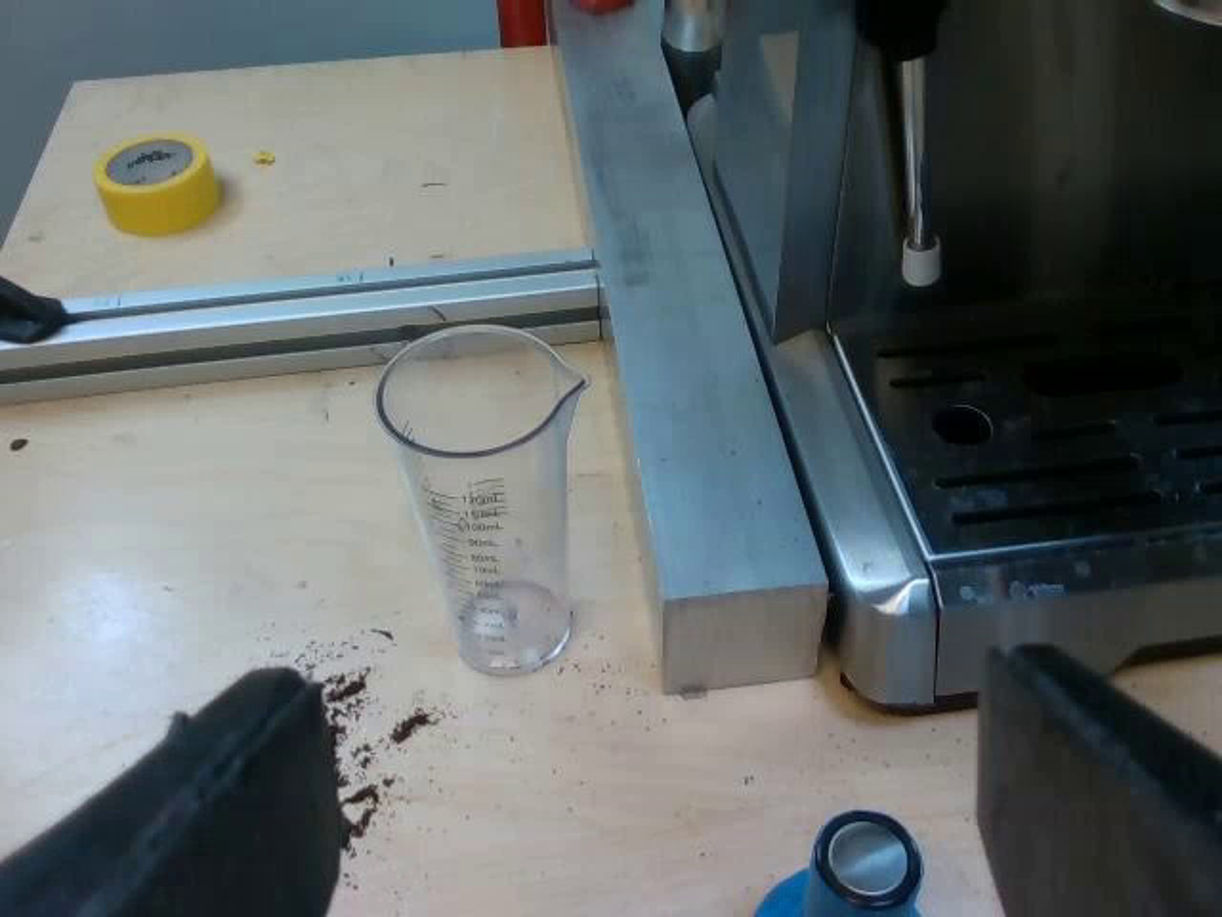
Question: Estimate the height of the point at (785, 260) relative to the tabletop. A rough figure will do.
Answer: around 9 centimetres

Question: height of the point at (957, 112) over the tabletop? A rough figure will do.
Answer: around 14 centimetres

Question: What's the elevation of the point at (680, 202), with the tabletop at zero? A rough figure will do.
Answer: around 5 centimetres

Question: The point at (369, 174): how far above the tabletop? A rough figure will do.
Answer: around 0 centimetres

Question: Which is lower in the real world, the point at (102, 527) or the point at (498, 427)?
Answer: the point at (102, 527)

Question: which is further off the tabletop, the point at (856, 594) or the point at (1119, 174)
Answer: the point at (1119, 174)

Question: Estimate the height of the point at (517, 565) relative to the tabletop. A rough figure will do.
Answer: around 6 centimetres

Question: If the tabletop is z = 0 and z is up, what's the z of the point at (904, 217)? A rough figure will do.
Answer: around 10 centimetres

